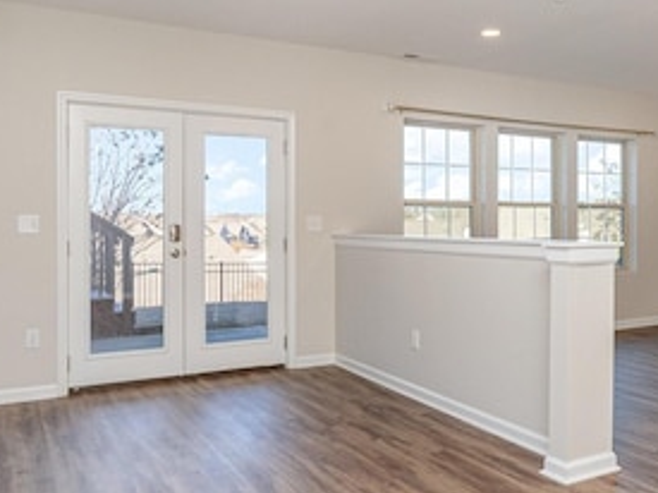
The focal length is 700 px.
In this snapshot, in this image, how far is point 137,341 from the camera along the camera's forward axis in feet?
16.9

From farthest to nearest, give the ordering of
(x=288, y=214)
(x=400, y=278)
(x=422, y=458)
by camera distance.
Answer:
(x=288, y=214) → (x=400, y=278) → (x=422, y=458)

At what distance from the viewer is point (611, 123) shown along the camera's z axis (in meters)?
6.85

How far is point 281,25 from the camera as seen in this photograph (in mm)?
4929

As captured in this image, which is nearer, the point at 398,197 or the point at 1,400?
the point at 1,400

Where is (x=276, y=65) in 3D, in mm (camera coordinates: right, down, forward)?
(-358, -1362, 5394)

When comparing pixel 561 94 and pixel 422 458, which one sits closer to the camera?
pixel 422 458

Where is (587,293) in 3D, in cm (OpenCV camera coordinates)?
(116, 21, 300)

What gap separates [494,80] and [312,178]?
6.69 ft

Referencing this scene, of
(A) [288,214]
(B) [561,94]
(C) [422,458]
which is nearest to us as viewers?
(C) [422,458]

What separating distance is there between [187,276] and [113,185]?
2.56ft

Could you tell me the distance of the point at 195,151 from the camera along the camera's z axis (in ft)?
17.0

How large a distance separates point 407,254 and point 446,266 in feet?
1.61

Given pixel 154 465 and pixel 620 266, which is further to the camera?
pixel 620 266

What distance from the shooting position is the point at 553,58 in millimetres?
5607

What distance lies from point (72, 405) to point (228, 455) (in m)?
1.55

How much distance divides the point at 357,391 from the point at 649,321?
3.99m

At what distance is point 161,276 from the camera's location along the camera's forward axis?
515 centimetres

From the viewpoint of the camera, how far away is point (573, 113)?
6635 mm

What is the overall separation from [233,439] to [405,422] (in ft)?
3.02

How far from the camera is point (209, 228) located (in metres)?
5.27

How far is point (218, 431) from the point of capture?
3979 mm

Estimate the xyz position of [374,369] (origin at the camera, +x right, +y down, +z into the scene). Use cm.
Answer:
(35, 86, 501)
